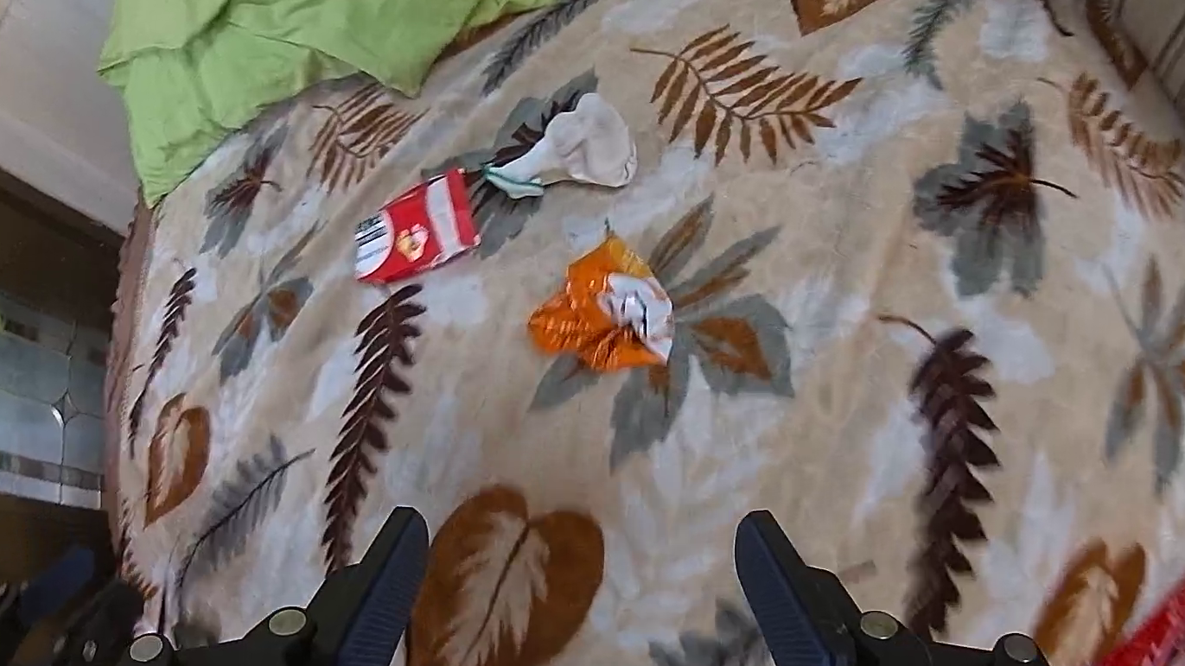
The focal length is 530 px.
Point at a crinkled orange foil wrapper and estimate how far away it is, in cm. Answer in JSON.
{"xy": [573, 320], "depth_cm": 28.3}
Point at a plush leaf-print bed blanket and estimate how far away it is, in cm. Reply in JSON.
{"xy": [971, 336], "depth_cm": 24.7}
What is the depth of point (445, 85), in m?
0.429
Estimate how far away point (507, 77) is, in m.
0.405
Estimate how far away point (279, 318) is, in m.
0.405
